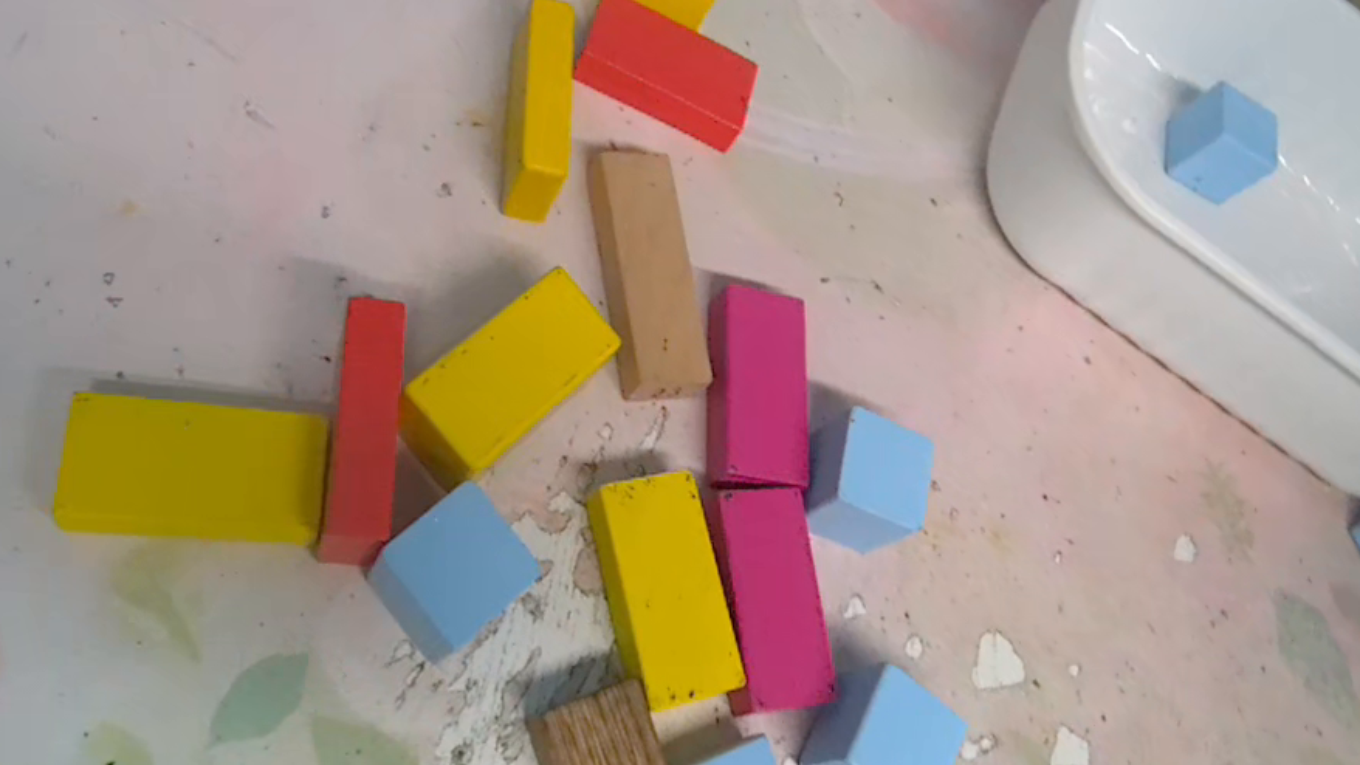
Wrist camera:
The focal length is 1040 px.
Q1. When a scanner sweeps this picture from top to bottom, does it reach the blue block at pixel (883, 748) later than the light blue cube at pixel (872, 457)?
A1. yes

Q2. Suppose wrapping paper unrolled sideways across the frame reached the blue block at pixel (883, 748) first and the red block at pixel (367, 412) second. Which edge, left or right, did it start at?
A2. right

Q3. In image pixel coordinates, with x growing rightward, does the blue block at pixel (883, 748) have a larger x value than the red block at pixel (367, 412)?
A3. yes

Q4. If this photo were turned upside down, which would then appear lower in it: the blue block at pixel (883, 748) or the red block at pixel (367, 412)?
A4. the red block

